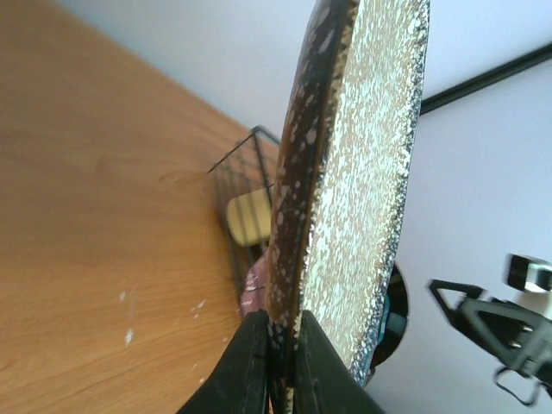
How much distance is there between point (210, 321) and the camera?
42.6 centimetres

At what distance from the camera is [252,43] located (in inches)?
21.08

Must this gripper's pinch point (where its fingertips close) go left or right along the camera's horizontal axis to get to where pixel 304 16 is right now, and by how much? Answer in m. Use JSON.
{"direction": "right", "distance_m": 0.046}

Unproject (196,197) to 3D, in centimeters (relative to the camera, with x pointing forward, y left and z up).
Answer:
(49.7, 11.3, 1.5)

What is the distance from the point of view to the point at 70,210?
308mm

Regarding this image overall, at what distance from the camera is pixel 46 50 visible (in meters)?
0.349

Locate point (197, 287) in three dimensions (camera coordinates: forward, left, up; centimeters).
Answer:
(42.9, 9.6, -10.1)

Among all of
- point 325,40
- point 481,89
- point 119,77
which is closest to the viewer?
point 325,40

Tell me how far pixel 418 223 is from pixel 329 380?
927 mm

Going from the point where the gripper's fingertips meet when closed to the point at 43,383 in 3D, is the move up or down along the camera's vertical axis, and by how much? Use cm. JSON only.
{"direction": "down", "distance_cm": 9.1}

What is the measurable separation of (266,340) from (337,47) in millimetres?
68

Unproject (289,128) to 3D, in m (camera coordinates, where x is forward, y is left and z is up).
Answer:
(0.079, -0.004, 0.019)

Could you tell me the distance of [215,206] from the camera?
0.535 meters

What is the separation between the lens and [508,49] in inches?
29.77

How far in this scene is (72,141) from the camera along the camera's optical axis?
13.28 inches

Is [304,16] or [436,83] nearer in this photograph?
[304,16]

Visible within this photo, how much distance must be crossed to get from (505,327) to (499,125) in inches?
26.59

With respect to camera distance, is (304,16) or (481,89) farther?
(481,89)

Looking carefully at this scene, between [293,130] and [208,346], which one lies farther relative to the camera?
[208,346]

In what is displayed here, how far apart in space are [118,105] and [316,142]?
0.416 meters

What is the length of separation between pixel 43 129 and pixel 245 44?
0.335 m

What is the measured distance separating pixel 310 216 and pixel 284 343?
0.099 feet

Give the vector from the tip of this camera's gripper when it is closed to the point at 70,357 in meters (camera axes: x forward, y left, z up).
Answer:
(0.167, 0.161, -0.083)

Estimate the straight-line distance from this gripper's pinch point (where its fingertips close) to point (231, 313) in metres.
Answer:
0.398

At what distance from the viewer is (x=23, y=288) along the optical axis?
0.825 ft

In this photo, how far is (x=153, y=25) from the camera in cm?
45.5

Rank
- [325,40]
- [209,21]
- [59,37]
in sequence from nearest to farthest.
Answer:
[325,40], [59,37], [209,21]
